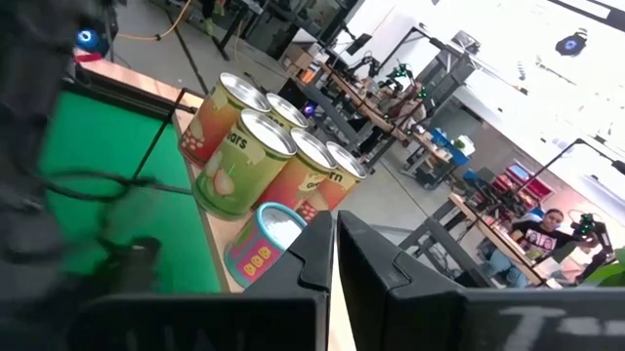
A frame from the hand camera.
**Checking: how far is pixel 180,131 from my camera right now, in m?**
About 0.41 metres

**Pixel 279,89: how much farther than pixel 250,201, in m?**
About 3.95 metres

**I'm trying to figure out how much farther back pixel 142,64 is than pixel 259,155. Any idea, in m?**
About 2.31 metres

**I want to know how far pixel 563,74 is from the camera. In m, please.**
About 3.54 metres

**distance camera pixel 449,54
In m, please.**
About 4.09 metres

